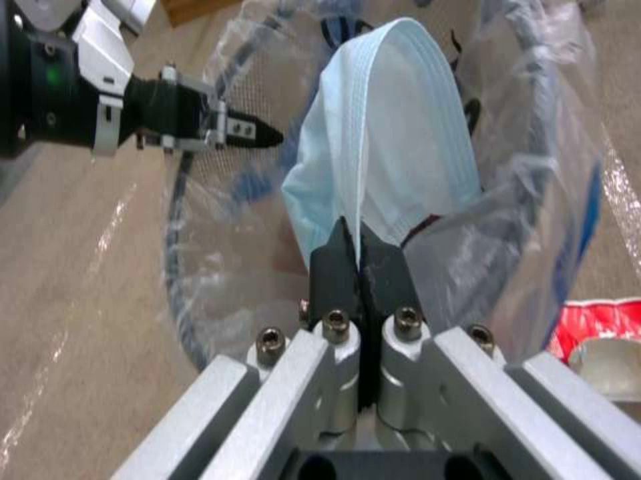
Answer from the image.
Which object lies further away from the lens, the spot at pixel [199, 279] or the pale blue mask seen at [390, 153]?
the spot at pixel [199, 279]
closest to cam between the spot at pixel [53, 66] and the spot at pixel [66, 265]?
the spot at pixel [53, 66]
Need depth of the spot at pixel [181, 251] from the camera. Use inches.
8.4 inches
